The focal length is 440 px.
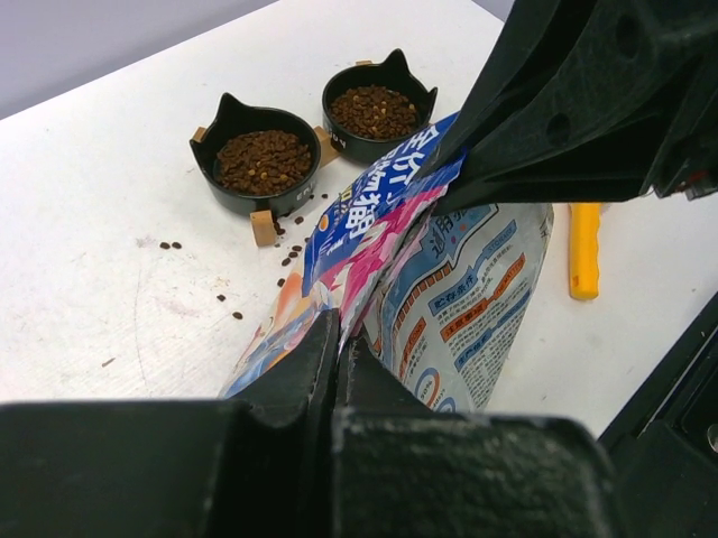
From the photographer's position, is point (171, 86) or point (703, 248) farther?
point (171, 86)

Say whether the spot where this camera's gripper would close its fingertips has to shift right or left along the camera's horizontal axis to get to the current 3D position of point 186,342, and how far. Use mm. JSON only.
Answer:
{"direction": "left", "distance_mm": 156}

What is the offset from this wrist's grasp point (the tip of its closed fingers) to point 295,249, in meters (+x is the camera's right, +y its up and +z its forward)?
(-0.060, 0.043, 0.320)

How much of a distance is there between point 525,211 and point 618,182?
7.0 cm

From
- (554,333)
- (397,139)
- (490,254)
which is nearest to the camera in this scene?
(490,254)

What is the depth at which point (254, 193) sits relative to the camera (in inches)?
17.53

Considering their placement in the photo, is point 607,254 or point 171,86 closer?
point 607,254

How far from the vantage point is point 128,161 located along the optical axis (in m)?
0.51

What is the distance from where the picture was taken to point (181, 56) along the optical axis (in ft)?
1.95

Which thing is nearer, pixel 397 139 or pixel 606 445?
pixel 606 445

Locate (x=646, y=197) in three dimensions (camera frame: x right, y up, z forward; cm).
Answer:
(35.6, 9.4, 53.6)

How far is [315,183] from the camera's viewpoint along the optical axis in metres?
0.51

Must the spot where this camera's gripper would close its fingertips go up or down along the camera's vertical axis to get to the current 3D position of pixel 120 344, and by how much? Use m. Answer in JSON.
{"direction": "down", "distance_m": 0.049}

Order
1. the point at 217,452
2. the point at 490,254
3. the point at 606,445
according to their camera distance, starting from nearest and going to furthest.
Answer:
the point at 217,452 → the point at 490,254 → the point at 606,445

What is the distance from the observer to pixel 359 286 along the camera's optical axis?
0.14 metres

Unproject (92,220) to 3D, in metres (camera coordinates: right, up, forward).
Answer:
(-0.284, 0.058, 0.470)

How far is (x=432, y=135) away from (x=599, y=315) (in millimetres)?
369

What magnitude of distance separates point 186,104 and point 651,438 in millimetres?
629

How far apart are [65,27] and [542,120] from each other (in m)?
0.60

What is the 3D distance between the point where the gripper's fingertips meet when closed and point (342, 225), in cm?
5.4

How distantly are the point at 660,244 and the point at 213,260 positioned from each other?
502 millimetres

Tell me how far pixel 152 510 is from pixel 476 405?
10.58 inches

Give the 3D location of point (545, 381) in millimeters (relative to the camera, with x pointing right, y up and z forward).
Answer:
(182, -104, 423)

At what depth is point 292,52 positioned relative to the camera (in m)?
0.61

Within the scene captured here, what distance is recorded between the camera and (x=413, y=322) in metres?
0.20

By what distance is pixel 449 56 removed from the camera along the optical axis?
2.062 feet

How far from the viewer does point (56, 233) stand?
0.46m
